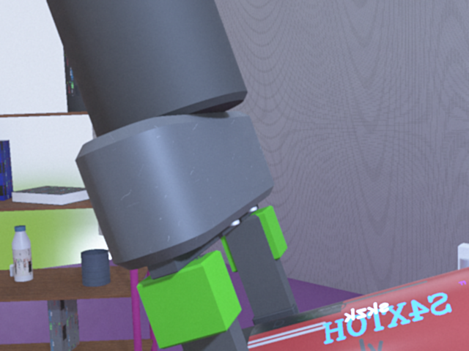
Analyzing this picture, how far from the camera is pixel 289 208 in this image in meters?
4.017

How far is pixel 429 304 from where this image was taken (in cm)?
24.3

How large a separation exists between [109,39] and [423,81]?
3.231m

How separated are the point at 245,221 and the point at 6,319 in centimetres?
348.3

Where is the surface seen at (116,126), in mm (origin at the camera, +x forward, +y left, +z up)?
(250, 49, 20)

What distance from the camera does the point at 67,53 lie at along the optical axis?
0.266m

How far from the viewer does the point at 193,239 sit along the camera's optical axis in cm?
21.1

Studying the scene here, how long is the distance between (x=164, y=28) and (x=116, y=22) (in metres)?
0.020

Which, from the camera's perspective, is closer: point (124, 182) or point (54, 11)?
point (124, 182)

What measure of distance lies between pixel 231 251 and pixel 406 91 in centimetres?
320.0

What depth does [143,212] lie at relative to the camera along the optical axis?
0.208 meters

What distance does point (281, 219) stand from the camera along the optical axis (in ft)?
13.365

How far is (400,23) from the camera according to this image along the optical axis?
3315 millimetres

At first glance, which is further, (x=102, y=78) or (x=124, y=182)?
(x=102, y=78)

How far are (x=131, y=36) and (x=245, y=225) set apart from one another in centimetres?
12.2

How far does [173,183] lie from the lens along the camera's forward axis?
21.0 centimetres

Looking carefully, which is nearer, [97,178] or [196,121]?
[97,178]

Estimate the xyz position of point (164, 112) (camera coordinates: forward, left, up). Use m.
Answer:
(0.243, 0.028, 0.025)

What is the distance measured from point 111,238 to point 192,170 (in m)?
0.038

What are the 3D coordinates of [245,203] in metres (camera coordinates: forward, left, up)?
(0.269, -0.005, -0.013)

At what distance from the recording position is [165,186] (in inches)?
8.20
